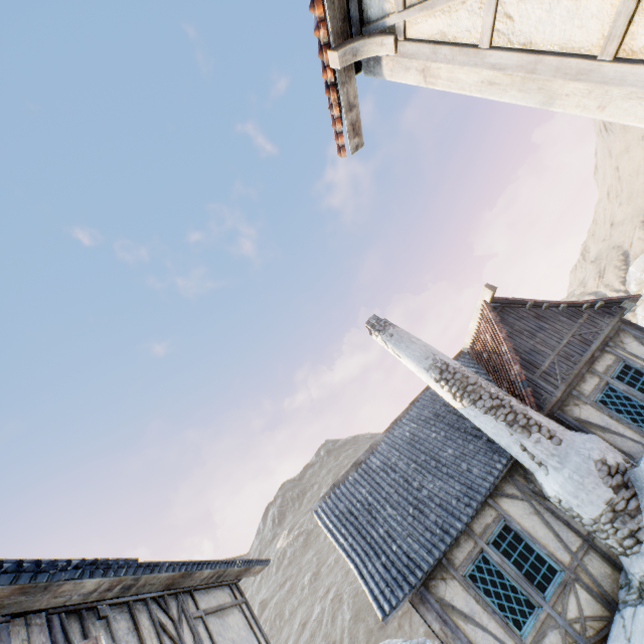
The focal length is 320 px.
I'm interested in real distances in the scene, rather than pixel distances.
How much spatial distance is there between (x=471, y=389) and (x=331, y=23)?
762cm

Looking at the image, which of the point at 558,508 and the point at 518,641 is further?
the point at 558,508

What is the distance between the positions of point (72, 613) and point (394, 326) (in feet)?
27.8

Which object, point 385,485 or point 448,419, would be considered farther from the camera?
point 448,419

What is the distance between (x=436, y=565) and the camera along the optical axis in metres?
7.09

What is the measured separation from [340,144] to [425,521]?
26.7 ft

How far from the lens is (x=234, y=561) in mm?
6879

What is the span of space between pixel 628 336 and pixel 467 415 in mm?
5048

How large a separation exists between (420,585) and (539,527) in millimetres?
2968

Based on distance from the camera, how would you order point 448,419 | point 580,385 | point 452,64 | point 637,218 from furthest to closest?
1. point 637,218
2. point 448,419
3. point 580,385
4. point 452,64

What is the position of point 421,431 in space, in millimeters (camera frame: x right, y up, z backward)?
(3114, -3430, -10117)

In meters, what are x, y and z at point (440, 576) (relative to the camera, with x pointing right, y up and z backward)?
(2.57, -5.53, -7.01)

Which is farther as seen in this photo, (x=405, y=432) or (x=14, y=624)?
(x=405, y=432)

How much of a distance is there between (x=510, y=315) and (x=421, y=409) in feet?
13.4

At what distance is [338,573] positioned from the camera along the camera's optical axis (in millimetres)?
48094

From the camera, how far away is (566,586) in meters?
6.59

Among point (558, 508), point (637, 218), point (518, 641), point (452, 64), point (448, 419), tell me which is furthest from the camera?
point (637, 218)

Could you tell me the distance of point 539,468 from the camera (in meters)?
7.08

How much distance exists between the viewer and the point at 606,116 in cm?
247

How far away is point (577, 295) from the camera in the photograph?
57094 mm

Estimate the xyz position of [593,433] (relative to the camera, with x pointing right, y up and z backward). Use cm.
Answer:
(632, -259, -750)

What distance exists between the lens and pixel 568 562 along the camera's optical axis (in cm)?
679

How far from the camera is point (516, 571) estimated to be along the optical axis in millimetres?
6848
